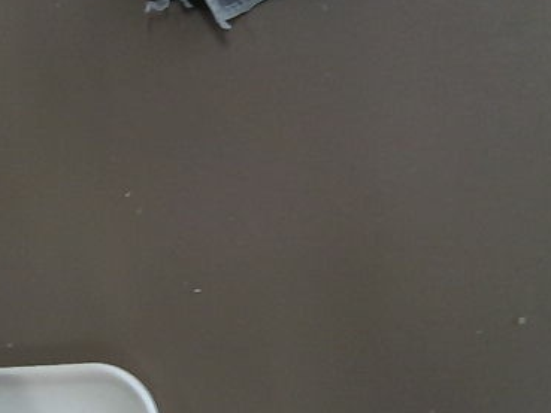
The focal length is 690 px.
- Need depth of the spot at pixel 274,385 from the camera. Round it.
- Approx. 13 inches
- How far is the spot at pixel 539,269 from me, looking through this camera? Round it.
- Approx. 12 inches
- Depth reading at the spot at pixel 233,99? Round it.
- Approx. 13 inches
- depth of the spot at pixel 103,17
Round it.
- Approx. 14 inches
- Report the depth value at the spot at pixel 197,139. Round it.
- Approx. 14 inches
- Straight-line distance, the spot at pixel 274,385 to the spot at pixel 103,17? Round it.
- Approx. 8 inches
